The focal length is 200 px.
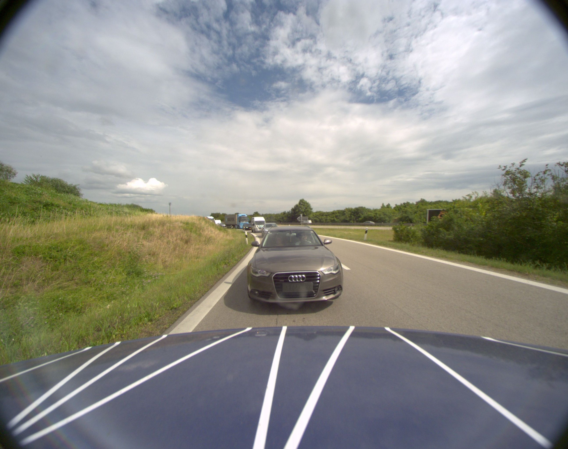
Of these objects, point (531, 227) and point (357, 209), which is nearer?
point (531, 227)

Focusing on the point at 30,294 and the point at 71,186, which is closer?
the point at 30,294

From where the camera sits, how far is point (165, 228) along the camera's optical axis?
13.9m

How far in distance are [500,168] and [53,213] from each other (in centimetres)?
2616

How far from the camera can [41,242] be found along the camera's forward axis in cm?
631

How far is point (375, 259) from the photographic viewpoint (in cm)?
870

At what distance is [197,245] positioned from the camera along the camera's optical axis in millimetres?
14779

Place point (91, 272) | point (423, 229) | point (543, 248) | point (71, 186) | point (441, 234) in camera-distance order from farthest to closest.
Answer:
point (71, 186) → point (423, 229) → point (441, 234) → point (543, 248) → point (91, 272)

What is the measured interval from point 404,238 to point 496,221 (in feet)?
34.8

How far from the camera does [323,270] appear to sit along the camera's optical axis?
355 centimetres

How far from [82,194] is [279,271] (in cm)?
8828

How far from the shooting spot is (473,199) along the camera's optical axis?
15.3m

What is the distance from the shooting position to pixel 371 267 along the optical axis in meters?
7.20

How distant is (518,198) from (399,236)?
12.1 metres

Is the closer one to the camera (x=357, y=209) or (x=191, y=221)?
(x=191, y=221)

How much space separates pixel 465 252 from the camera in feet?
36.3

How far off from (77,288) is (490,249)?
17763 millimetres

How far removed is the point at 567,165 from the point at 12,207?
28360mm

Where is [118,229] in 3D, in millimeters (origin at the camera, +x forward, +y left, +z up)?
(10562, 8830, -149)

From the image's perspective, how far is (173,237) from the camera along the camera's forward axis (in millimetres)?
13309

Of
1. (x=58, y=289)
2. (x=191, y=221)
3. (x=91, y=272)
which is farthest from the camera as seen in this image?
(x=191, y=221)

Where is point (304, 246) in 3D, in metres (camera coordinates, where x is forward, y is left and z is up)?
(5.68, -0.56, -0.57)

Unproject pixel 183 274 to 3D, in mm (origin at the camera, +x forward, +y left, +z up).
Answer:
(7392, 3765, -1778)
